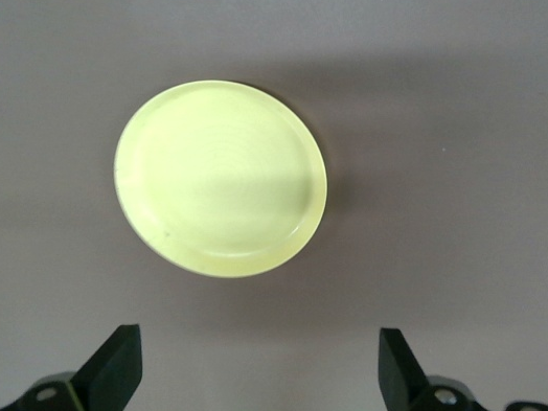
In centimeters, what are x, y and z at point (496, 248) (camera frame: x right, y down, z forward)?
(21.0, 4.0, 37.3)

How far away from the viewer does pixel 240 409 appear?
0.497m

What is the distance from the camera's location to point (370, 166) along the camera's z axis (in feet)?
1.155

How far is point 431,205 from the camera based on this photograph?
1.187ft

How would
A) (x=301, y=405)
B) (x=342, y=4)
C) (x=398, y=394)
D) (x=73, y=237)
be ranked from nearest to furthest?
(x=398, y=394), (x=342, y=4), (x=73, y=237), (x=301, y=405)

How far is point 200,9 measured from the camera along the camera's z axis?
1.018ft

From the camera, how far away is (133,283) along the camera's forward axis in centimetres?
43.1

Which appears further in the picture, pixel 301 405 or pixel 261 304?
pixel 301 405

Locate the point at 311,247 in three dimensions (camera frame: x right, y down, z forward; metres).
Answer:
(0.036, 0.040, 0.393)

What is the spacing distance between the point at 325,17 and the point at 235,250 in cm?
22.4

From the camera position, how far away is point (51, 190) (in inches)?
15.45

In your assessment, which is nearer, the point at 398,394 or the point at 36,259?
the point at 398,394

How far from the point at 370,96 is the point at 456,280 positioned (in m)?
0.203

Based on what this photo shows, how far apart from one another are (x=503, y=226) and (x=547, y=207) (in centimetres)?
4.0

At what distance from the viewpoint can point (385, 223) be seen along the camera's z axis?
1.228 feet

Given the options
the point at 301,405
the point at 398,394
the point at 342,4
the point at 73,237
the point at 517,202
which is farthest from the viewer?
the point at 301,405

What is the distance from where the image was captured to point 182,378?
48.3 cm

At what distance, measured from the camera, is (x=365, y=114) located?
0.333 meters

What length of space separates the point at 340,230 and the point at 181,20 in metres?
0.227

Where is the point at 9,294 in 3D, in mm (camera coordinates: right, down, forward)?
(-286, 96, 452)

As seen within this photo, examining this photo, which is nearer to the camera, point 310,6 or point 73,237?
point 310,6

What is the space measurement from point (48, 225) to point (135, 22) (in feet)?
0.721

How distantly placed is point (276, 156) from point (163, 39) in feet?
0.434
